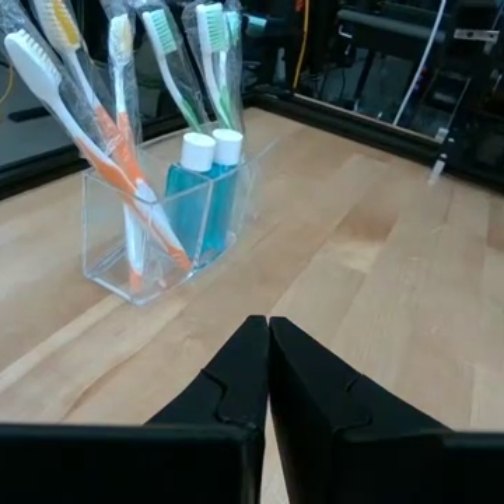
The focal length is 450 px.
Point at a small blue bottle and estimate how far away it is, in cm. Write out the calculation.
Pixel: (185, 207)
Endpoints: (181, 244), (194, 133)
Size in the image = √((194 − 181)² + (244 − 133)²) = 112 px
Physical size ≈ 7.8 cm
Distance from the camera = focal length × physical size / size in the image = 450 × 7.8 / 112 = 31.3 cm
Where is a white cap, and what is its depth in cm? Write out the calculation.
Pixel: (198, 147)
Endpoints: (194, 171), (200, 134)
Size in the image = √((200 − 194)² + (171 − 134)²) = 37 px
Physical size ≈ 2.6 cm
Distance from the camera = focal length × physical size / size in the image = 450 × 2.6 / 37 = 31.6 cm
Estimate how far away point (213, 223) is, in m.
0.342
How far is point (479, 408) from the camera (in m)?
0.282
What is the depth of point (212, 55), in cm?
31.7
